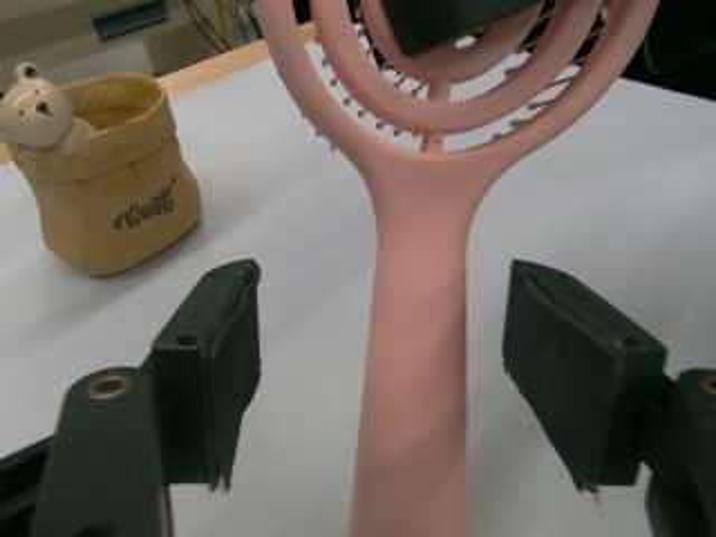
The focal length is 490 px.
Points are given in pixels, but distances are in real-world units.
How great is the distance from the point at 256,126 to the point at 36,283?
189 mm

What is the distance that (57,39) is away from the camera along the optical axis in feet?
4.03

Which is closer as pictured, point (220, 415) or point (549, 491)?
point (220, 415)

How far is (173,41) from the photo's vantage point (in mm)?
1680

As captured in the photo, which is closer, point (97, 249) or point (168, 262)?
point (97, 249)

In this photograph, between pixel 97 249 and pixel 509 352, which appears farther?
pixel 97 249

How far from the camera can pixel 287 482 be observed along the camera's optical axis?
17.7 centimetres

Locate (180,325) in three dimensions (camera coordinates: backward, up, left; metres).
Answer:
(-0.076, -0.009, 0.028)

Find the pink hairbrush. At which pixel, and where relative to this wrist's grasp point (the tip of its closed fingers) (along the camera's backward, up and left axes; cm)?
(417, 325), offset (0.9, -0.5, -0.9)

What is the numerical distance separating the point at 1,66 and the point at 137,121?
131.4 centimetres

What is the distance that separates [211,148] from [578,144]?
0.836 feet

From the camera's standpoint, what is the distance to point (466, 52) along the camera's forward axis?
8.9cm

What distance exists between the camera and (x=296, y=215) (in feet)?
0.94

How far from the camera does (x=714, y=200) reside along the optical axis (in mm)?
289

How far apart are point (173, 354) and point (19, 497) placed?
0.03 meters

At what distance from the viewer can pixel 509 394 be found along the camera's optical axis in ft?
0.66

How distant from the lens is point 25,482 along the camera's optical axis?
0.201ft

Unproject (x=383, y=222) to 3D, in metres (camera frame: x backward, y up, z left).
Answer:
(-0.106, 0.010, -0.005)
